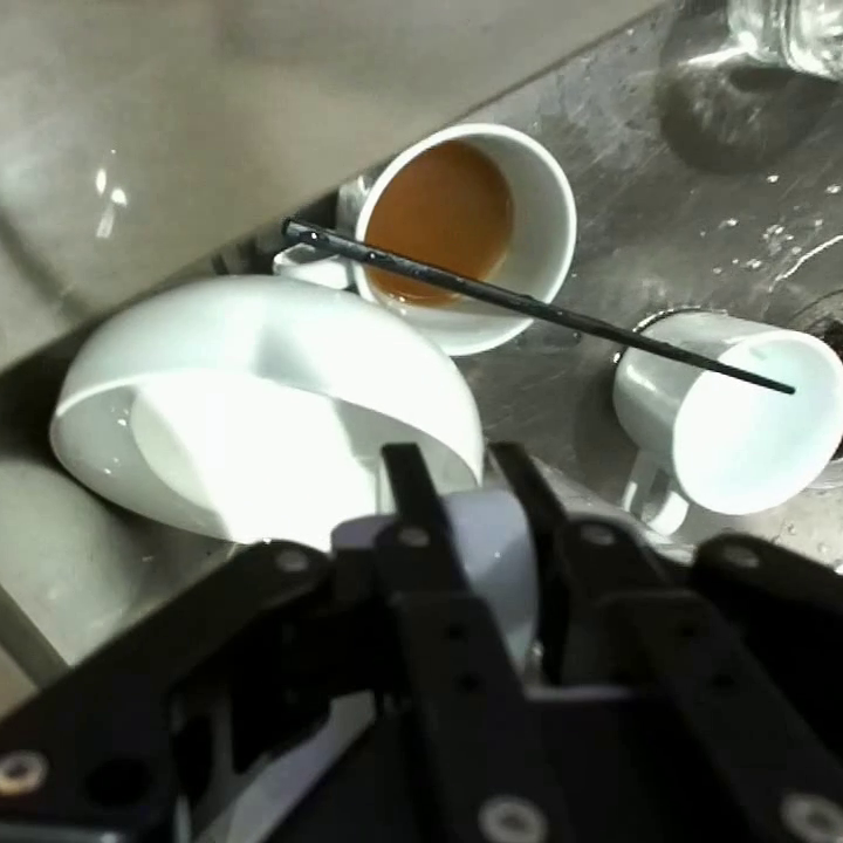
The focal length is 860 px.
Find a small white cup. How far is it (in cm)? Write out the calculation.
Location: (739, 440)
Opposite edges: (725, 316), (741, 514)
Apparent span = √((741 - 725)² + (514 - 316)²) = 199 px
Real span ≈ 9.2 cm
Distance from the camera = focal length × real span / apparent span = 860 × 9.2 / 199 = 39.8 cm
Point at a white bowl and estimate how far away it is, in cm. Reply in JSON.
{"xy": [234, 408], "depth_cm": 37.8}
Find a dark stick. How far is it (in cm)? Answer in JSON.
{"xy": [552, 314], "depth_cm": 33.5}
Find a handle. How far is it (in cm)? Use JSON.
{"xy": [651, 499], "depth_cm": 41.5}
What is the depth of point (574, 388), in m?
0.440
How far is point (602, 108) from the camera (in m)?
0.385
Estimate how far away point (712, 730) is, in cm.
8.1
